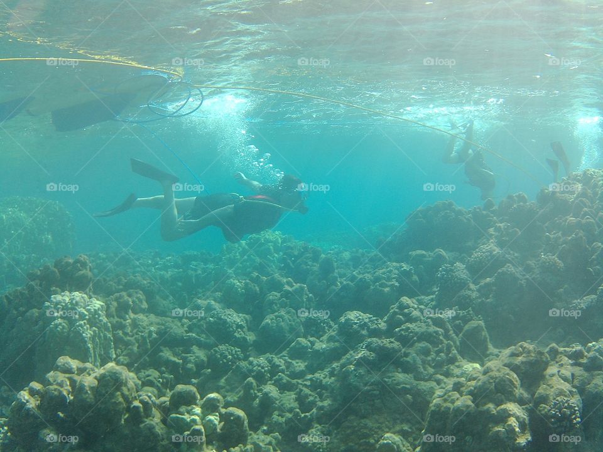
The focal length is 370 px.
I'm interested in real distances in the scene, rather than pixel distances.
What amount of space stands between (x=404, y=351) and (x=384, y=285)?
3417 millimetres

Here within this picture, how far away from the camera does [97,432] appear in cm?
395

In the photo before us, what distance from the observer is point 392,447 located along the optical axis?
4098 mm

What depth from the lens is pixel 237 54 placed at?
14547mm

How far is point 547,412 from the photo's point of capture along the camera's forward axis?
156 inches

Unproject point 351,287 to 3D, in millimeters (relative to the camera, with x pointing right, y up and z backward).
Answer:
(1309, -1622, -9711)

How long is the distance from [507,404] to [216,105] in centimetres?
2354

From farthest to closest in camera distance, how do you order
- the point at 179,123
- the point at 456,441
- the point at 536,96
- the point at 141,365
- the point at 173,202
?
the point at 179,123
the point at 536,96
the point at 173,202
the point at 141,365
the point at 456,441

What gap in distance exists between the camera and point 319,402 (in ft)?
18.0

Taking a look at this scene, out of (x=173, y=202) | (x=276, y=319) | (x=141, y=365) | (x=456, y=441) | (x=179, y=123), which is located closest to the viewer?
(x=456, y=441)

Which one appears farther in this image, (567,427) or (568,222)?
(568,222)

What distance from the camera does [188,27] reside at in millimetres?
11625

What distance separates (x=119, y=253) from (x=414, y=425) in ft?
60.2

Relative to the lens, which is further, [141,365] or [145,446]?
[141,365]

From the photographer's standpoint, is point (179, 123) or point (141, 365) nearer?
point (141, 365)

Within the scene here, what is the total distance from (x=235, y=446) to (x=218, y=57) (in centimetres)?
1390

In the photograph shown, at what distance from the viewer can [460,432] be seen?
3.76 meters

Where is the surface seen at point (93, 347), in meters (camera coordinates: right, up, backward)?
(-3.44, -2.01, -6.12)

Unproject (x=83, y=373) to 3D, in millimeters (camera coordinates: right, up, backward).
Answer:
(-2765, -1866, -4691)

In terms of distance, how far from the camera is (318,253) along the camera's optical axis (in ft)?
44.9

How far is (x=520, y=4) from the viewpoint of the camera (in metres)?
10.8

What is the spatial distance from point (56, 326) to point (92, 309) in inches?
23.0

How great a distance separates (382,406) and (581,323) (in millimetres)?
4547
